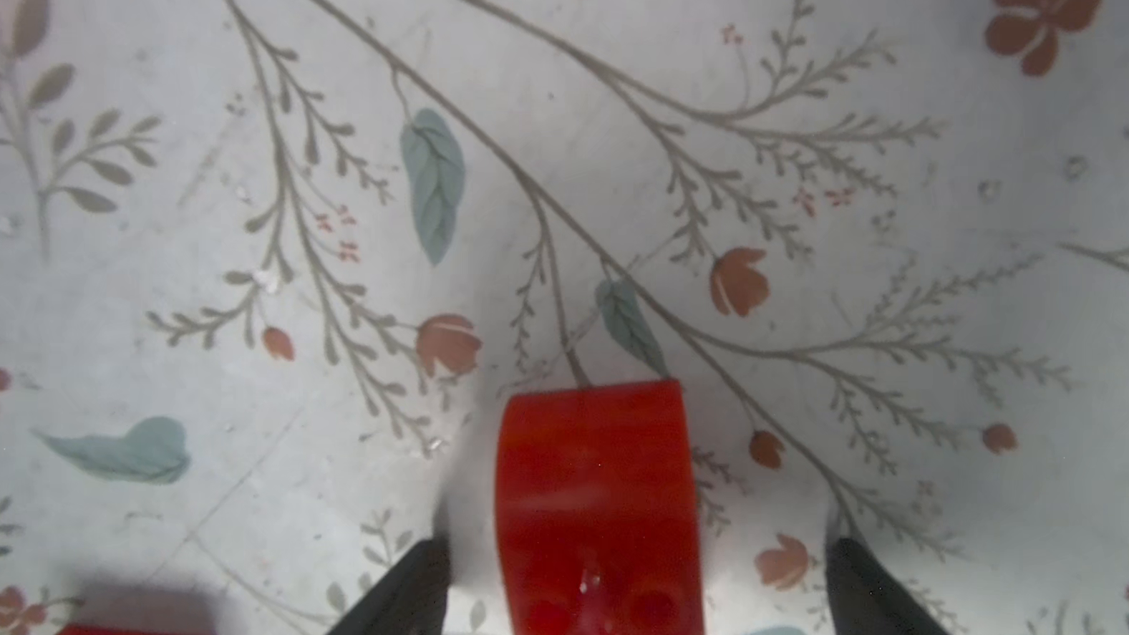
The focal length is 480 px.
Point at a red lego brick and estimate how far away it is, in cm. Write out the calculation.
Pixel: (593, 474)
Edges: (501, 564), (698, 548)
Span in pixels = √((698 - 501)² + (564 - 548)²) = 198 px
True span ≈ 3.2 cm
Depth = focal length × true span / span in pixels = 480 × 3.2 / 198 = 7.8 cm
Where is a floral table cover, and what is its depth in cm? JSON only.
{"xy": [865, 146], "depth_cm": 8.0}
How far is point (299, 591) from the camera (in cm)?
10.0
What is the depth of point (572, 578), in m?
0.077
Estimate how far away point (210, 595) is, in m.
0.100
